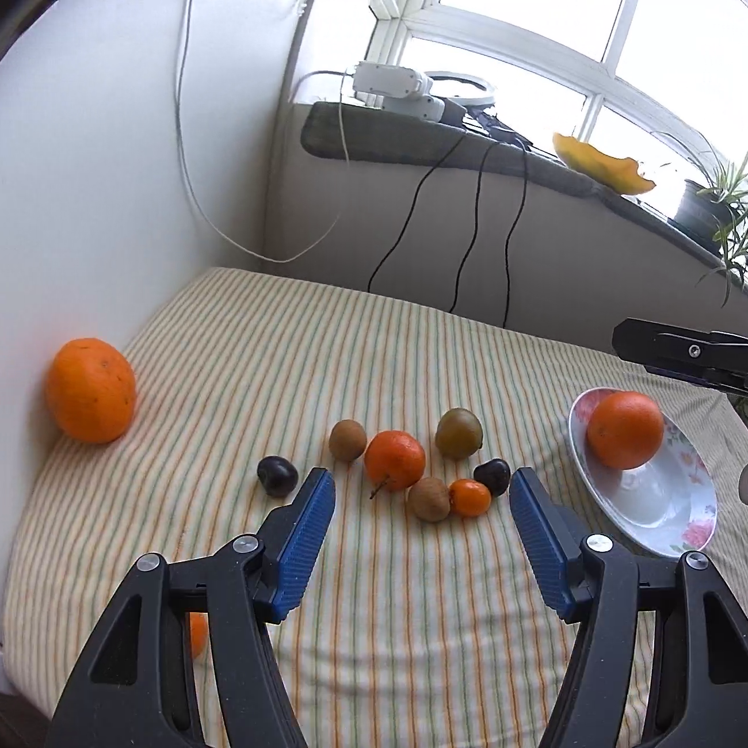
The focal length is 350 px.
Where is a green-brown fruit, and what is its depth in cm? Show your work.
Pixel: (459, 435)
Edge pixels: (444, 414), (472, 454)
Size in pixels = sqrt((472 - 444)^2 + (454 - 414)^2) = 49 px
True size ≈ 3.4 cm
Distance = focal length * true size / size in pixels = 350 * 3.4 / 49 = 24.3 cm
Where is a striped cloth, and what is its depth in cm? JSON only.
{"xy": [421, 634], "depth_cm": 15.0}
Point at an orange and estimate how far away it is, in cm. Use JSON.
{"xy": [625, 430], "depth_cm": 23.5}
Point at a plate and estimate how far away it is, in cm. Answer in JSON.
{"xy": [664, 502], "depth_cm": 25.2}
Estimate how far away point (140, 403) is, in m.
0.201
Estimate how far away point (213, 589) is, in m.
0.057
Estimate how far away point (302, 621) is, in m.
0.141
